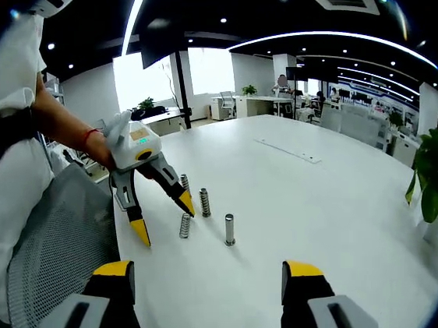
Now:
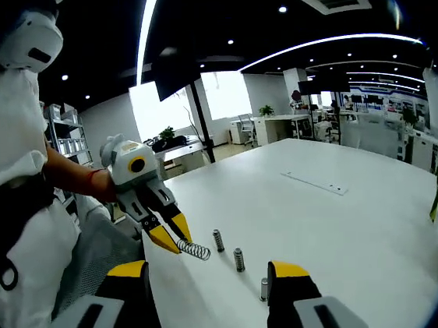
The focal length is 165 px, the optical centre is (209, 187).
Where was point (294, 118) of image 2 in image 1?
[276, 101]
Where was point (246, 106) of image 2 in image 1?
[230, 84]
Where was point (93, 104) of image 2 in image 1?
[75, 73]
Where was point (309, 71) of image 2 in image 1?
[299, 59]
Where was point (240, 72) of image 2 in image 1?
[228, 50]
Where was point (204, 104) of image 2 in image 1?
[187, 77]
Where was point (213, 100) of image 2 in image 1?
[197, 76]
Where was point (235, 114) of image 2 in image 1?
[217, 91]
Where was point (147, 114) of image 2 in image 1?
[129, 84]
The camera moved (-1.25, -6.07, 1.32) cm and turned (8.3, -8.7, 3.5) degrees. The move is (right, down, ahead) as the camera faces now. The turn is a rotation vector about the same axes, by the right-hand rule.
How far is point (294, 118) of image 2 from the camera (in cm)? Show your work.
Same point in image 1: (276, 101)
Lens distortion: too large to triangulate
Depth by eye ≈ 316.0 cm
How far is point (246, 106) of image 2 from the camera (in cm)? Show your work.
Same point in image 1: (230, 84)
Lens distortion: too large to triangulate
Depth by eye ≈ 511.2 cm
